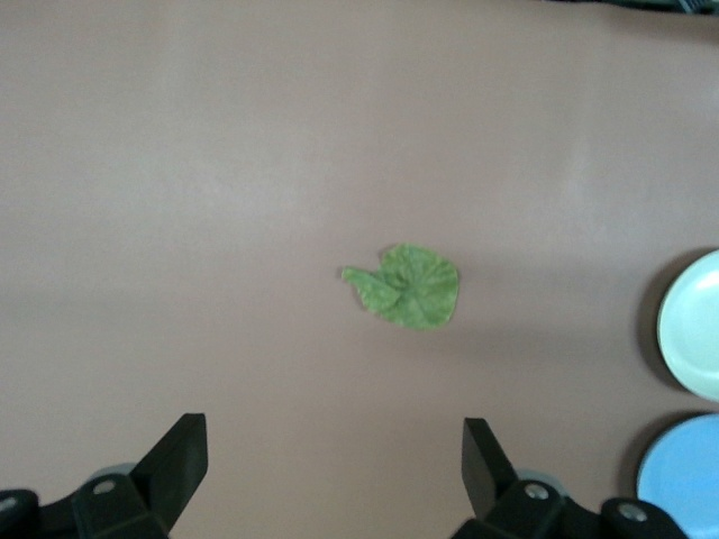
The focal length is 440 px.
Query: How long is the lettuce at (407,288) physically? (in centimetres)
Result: I'd guess 14.2 cm.
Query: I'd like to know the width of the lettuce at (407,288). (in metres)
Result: Roughly 0.100 m.
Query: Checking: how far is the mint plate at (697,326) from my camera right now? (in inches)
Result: Around 21.9 in.
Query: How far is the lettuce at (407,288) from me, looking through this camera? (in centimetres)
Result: It's about 55.3 cm away.
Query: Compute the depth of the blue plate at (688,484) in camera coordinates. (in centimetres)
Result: Somewhere near 57.8 cm.
